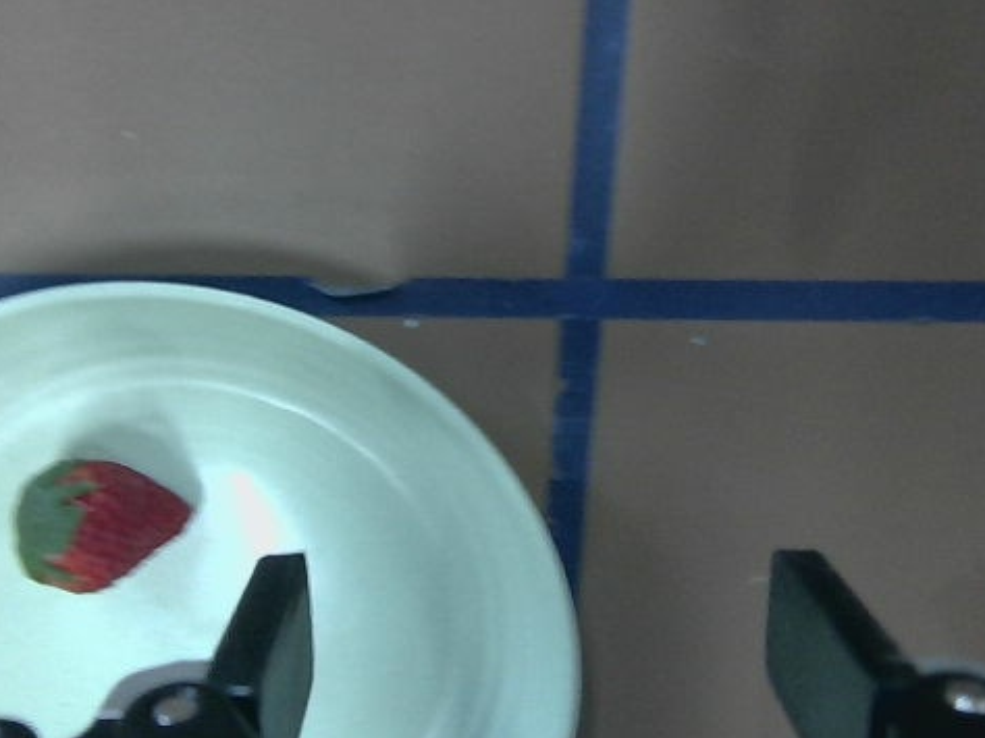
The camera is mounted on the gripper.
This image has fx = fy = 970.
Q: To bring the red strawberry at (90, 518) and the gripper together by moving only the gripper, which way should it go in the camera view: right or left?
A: Left.
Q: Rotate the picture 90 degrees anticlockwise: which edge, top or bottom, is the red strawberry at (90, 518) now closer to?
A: Bottom.
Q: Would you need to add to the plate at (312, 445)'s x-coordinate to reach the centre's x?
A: Yes.
